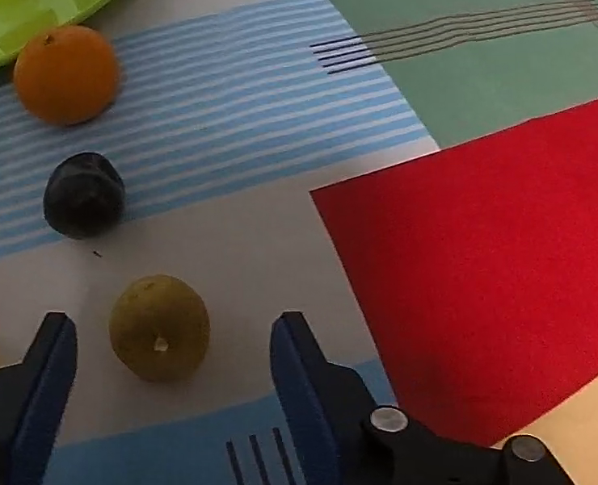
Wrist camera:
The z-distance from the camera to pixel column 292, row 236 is 15.9 cm.
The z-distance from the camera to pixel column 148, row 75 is 18.9 cm.
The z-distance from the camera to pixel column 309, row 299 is 14.9 cm.
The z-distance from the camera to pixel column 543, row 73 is 21.0 cm.
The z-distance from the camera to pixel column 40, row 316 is 13.7 cm.
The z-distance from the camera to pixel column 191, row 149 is 17.2 cm.
